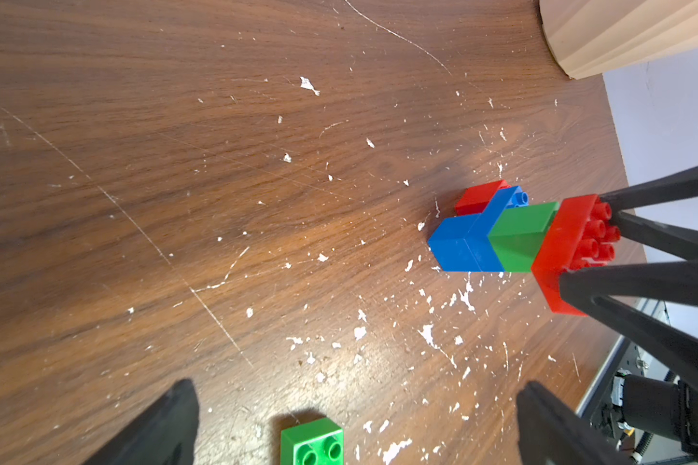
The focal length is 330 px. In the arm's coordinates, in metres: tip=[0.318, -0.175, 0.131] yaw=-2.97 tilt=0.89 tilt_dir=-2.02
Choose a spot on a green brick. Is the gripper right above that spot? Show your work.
Green brick: pixel (310, 442)
Where the gripper would land: (239, 328)
Gap right in the picture ~ 0.039 m
Gap up in the picture ~ -0.057 m
Picture right, in the arm's axes = (cos(yaw), sin(yaw)) = (cos(-2.97), sin(-2.97)) = (-0.985, -0.171)
Picture up, in the arm's axes = (-sin(yaw), cos(yaw)) = (0.171, -0.985)
Move = gap right * picture right + gap up * picture up = 0.039 * (-0.985, -0.171) + (-0.057) * (0.171, -0.985) = (-0.048, 0.049) m
New position = tip + move = (0.318, -0.175) + (-0.048, 0.049) = (0.270, -0.126) m
Length of the move = sqrt((-0.048)**2 + 0.049**2) = 0.069 m
Lined up (within 0.02 m)? 0.069 >= 0.02, so no
